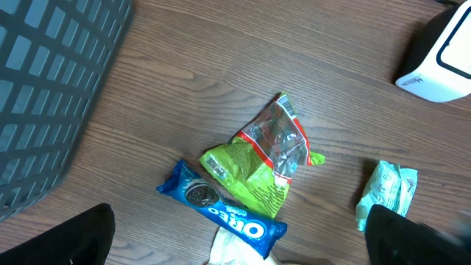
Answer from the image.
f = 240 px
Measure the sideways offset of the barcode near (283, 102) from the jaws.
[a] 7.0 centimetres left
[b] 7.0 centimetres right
[b]
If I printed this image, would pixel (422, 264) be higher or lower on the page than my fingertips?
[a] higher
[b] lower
[b]
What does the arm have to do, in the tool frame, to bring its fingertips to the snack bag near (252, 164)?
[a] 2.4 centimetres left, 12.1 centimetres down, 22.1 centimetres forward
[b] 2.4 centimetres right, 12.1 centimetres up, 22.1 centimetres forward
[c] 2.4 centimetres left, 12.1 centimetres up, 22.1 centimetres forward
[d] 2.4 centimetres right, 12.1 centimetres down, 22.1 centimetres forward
[d]
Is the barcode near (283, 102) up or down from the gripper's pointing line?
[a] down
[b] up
[a]
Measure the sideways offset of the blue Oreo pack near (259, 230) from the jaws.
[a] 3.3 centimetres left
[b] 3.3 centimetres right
[b]
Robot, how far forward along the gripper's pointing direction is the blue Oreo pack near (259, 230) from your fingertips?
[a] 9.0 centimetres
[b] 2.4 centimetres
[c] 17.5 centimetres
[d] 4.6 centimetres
[c]
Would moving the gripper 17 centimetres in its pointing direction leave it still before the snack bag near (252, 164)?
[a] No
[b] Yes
[b]
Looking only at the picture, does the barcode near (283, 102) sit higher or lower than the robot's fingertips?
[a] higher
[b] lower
[a]
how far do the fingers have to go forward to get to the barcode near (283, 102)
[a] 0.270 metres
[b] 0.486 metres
[a]
